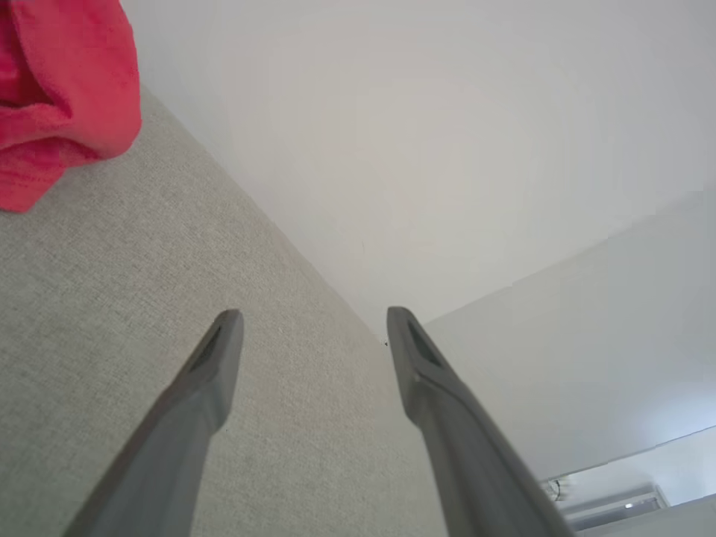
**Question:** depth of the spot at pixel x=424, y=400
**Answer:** about 0.079 m

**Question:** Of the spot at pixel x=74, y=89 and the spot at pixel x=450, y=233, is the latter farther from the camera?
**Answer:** yes

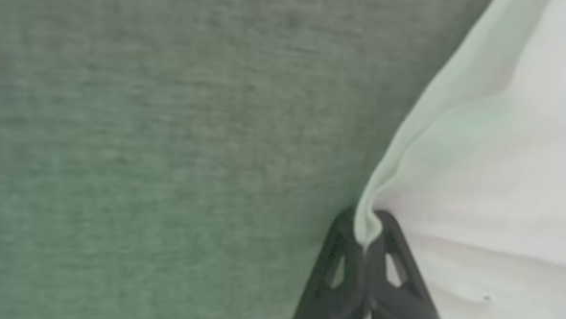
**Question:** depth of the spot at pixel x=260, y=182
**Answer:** about 0.088 m

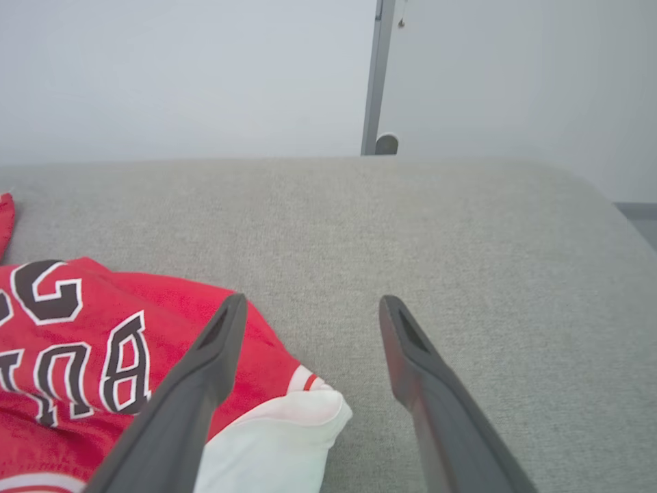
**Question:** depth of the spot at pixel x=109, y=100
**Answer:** about 0.531 m

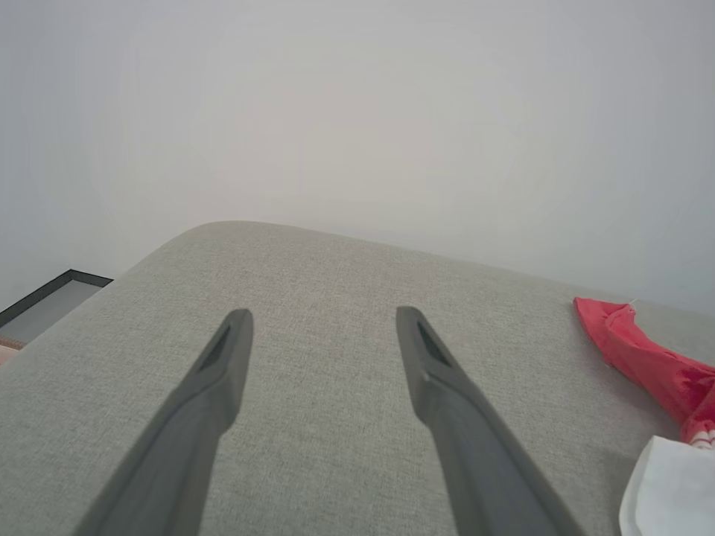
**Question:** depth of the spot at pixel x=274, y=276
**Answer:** about 0.369 m

